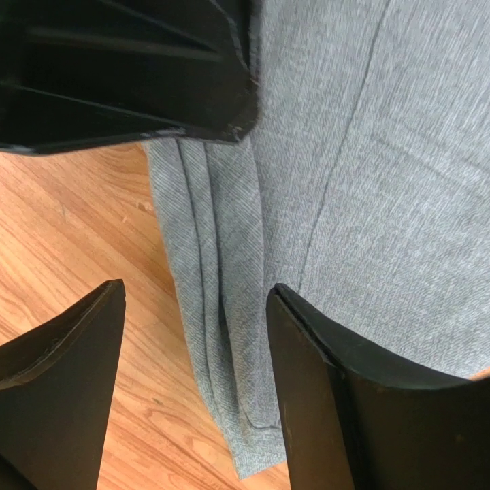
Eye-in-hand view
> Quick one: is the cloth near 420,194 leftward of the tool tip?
no
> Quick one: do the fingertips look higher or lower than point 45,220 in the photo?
lower
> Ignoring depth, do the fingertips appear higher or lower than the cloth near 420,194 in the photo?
lower
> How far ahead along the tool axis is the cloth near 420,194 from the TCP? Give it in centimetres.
5.4
